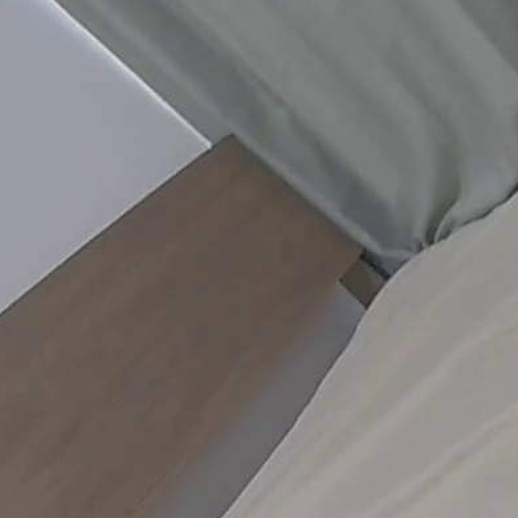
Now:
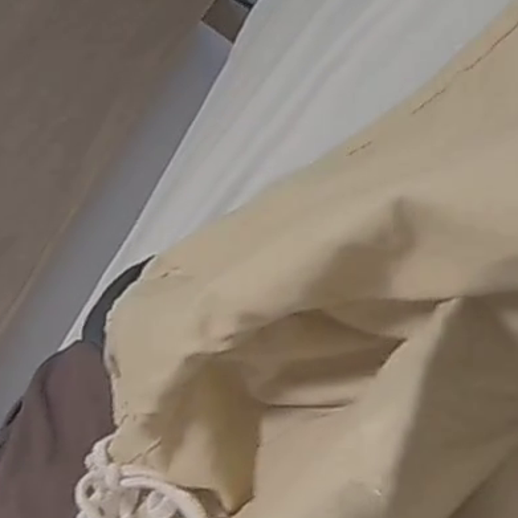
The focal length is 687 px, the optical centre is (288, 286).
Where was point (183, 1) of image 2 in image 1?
[321, 265]
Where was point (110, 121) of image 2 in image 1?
[233, 375]
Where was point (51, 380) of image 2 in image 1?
out of view
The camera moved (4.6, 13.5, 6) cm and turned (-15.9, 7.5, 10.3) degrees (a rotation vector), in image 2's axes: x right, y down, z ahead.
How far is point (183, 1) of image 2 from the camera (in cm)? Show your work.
In image 1: (321, 265)
Lens distortion: too large to triangulate
Depth by eye ~ 128.7 cm
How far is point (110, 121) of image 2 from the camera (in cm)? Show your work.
In image 1: (233, 375)
Lens distortion: too large to triangulate
Depth by eye ~ 114.5 cm
